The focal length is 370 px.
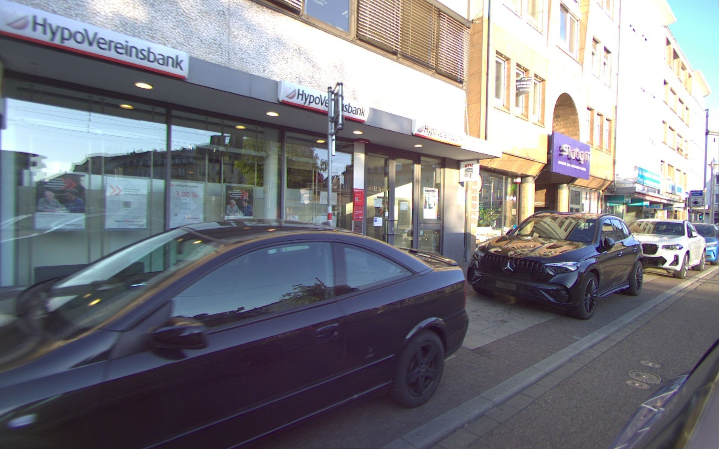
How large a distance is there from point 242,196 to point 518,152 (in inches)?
381

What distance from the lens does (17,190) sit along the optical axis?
5.76 meters

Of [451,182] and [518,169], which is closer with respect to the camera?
[451,182]

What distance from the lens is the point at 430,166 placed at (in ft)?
38.9

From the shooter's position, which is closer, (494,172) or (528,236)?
(528,236)

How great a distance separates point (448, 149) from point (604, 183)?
14.4 meters

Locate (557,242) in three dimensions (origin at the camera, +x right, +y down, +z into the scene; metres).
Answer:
(3.31, 0.36, 6.08)

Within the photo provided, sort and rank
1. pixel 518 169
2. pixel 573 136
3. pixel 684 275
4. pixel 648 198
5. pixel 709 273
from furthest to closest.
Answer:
pixel 648 198 > pixel 573 136 > pixel 518 169 > pixel 709 273 > pixel 684 275

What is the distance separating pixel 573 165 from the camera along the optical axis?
15268mm

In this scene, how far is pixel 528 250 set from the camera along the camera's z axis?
573 cm

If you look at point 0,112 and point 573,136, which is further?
point 573,136

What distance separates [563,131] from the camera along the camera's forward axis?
47.8 feet

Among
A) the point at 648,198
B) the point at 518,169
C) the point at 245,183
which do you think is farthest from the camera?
the point at 648,198

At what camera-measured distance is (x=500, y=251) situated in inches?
238

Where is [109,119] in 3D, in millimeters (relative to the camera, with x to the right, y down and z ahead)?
(-4899, -1941, 7421)

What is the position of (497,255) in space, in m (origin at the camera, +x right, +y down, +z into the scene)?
(2.36, 0.57, 6.14)

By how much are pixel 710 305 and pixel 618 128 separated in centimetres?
1864

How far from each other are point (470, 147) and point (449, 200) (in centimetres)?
208

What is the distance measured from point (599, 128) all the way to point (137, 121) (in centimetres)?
2026

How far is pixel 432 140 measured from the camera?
28.7 ft

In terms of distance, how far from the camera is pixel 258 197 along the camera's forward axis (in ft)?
28.3

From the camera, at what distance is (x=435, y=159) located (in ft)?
37.6

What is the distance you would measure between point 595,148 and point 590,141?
96cm
